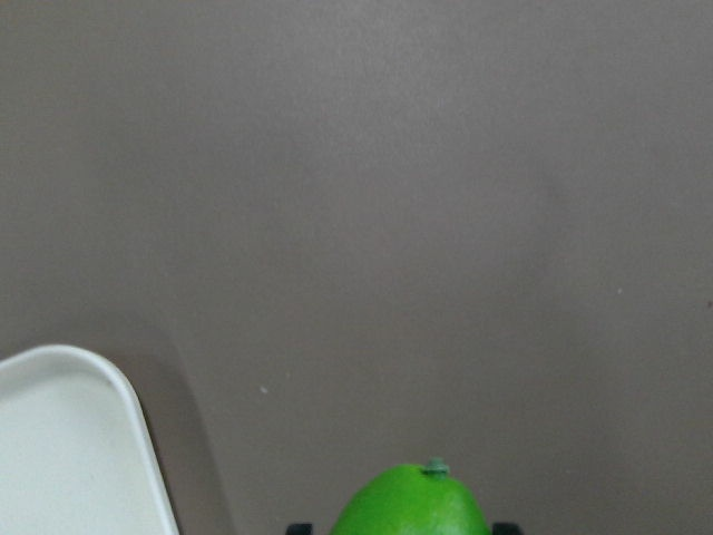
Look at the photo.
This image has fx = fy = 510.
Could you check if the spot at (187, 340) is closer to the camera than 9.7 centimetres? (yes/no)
no
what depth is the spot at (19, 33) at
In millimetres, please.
Maybe 236 millimetres.
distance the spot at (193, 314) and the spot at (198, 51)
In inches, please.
It comes to 4.5 inches.
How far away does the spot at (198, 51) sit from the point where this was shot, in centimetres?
22.5 centimetres.
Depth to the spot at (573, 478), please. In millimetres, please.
187 millimetres.
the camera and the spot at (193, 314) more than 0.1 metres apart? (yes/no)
yes
